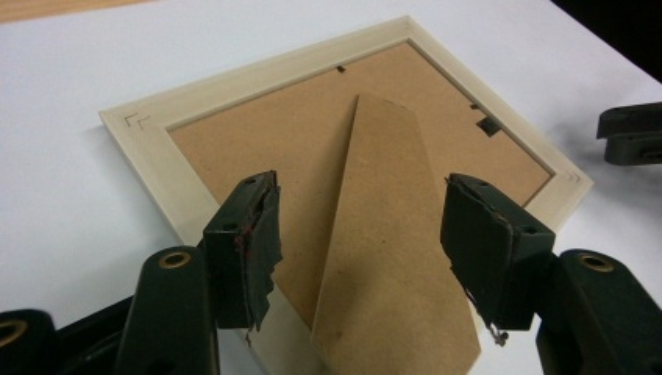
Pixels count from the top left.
Roughly how far is pixel x=247, y=24 from pixel x=656, y=160 in the actual scene?
A: 167 millimetres
B: 318 millimetres

B: 318 millimetres

I want to know how far pixel x=523, y=253 is from pixel x=21, y=141.
A: 447 millimetres
B: 229 millimetres

B: 229 millimetres

Depth check: which is nearer the camera, pixel x=656, y=160 or pixel x=253, y=135?
A: pixel x=253, y=135
B: pixel x=656, y=160

A: pixel x=253, y=135

closer one? pixel x=21, y=141 / pixel x=523, y=253
A: pixel x=523, y=253
B: pixel x=21, y=141

A: pixel x=523, y=253

What's the camera's distance to pixel x=626, y=235?
A: 423 millimetres
B: 255 millimetres

B: 255 millimetres

Camera distance of pixel x=247, y=24?
A: 267 millimetres
B: 456 millimetres
C: 157 millimetres

A: 267 millimetres

